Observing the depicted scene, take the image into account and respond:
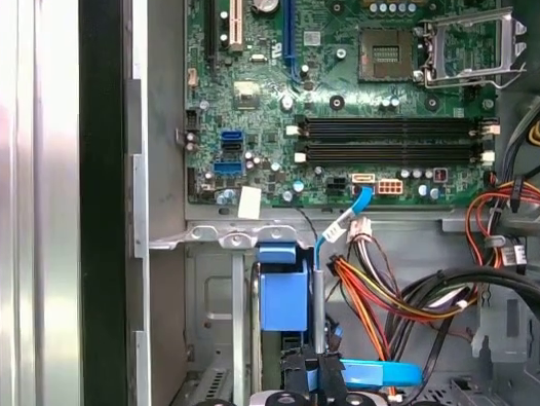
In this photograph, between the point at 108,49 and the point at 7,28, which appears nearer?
the point at 108,49

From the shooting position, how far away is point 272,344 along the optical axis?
0.622 feet

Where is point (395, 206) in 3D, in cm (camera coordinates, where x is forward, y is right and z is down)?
(32.4, 10.1, 0.3)

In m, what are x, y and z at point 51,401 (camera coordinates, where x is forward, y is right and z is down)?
(0.353, -0.193, 0.175)

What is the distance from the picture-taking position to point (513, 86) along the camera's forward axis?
0.318 meters

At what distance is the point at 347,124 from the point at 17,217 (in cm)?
29.4

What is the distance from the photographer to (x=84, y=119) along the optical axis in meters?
0.174

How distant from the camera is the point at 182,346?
1.047 feet

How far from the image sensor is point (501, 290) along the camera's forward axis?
27.7 cm

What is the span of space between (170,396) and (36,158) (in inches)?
9.20

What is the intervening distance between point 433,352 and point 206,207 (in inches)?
8.61

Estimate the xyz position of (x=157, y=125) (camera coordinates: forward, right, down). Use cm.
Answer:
(27.5, -7.5, -5.1)

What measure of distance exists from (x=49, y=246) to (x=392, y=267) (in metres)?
0.296

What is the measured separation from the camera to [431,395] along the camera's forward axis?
1.036ft

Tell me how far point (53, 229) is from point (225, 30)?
0.224m

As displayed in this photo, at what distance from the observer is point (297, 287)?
186 mm

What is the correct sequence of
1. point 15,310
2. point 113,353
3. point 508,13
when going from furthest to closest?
point 15,310, point 508,13, point 113,353

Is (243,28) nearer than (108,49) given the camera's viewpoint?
No

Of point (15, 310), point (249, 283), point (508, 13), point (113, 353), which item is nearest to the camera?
point (113, 353)

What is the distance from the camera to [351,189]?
1.050 ft

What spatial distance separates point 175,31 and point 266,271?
0.724 feet

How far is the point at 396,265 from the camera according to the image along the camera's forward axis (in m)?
0.334

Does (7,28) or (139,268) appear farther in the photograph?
(7,28)
